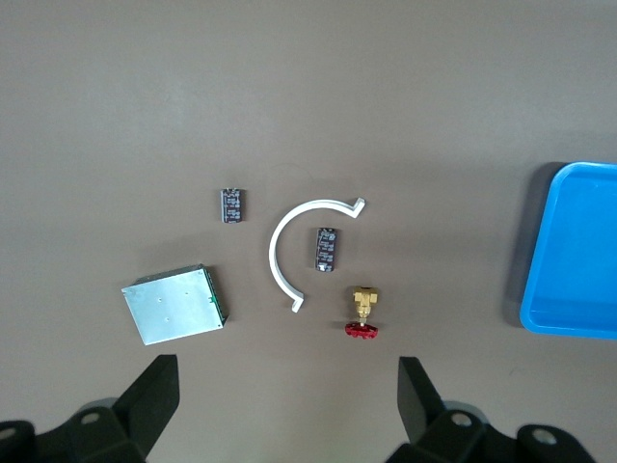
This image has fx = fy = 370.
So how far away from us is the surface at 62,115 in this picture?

about 52.8 centimetres

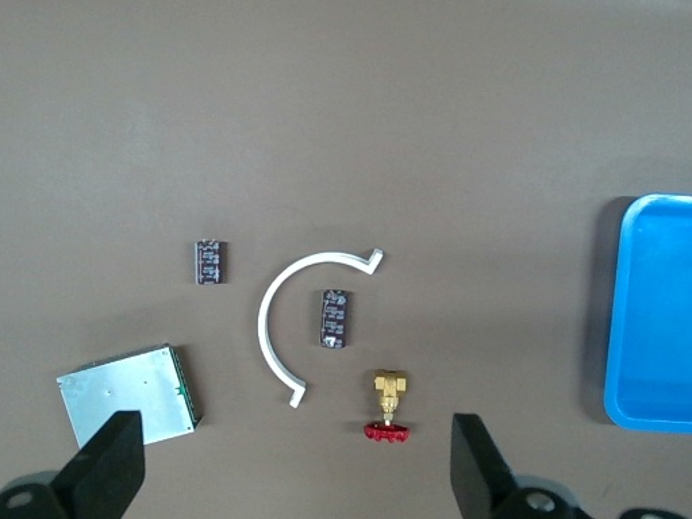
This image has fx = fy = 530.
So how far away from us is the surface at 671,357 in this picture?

about 61.7 centimetres

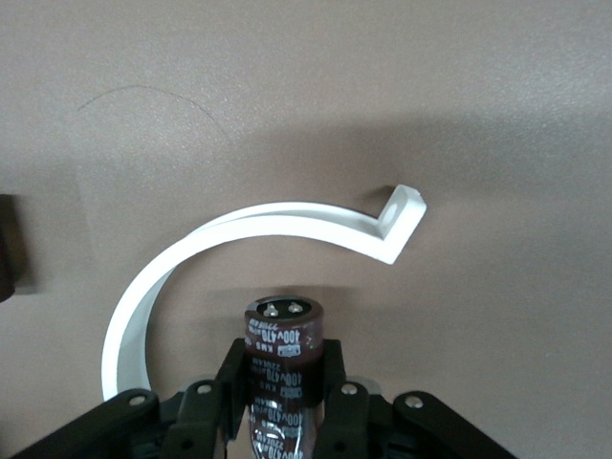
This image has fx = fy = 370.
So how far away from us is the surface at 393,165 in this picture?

about 15.2 centimetres

